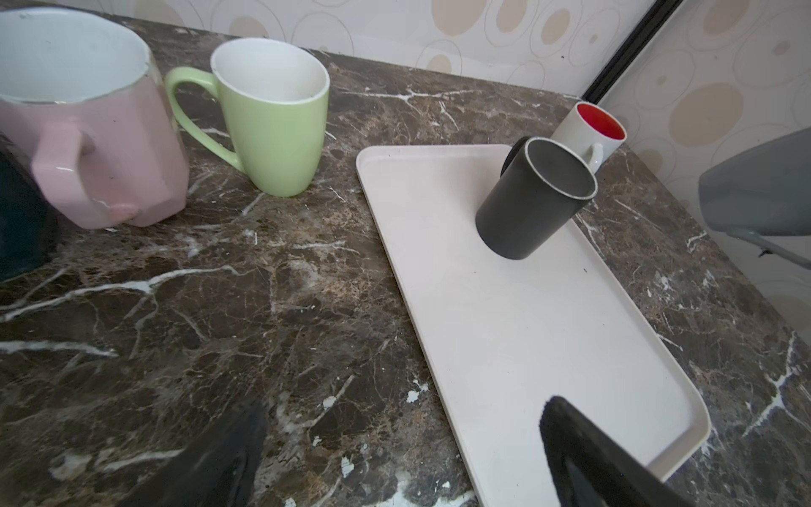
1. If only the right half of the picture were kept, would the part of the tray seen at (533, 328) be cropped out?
no
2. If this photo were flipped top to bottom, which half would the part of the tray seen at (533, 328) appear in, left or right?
right
